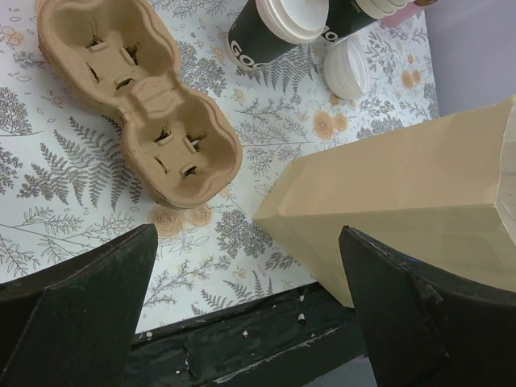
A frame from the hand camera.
Prompt: which direction should the gripper slide sideways so it gets closer to the tan paper bag at x=429, y=187?
Response: right

Prompt: From where the camera sits, is the white lid at x=347, y=68 closer or farther than the tan paper bag at x=429, y=187?
Response: farther

Prompt: Image-space vertical direction of the white lid at x=347, y=68 relative to the tan paper bag at x=429, y=187: up or down?
Response: up

Prompt: Tell me if the white lid at x=347, y=68 is on the right or left side of the gripper as shown in the photo.
Response: right

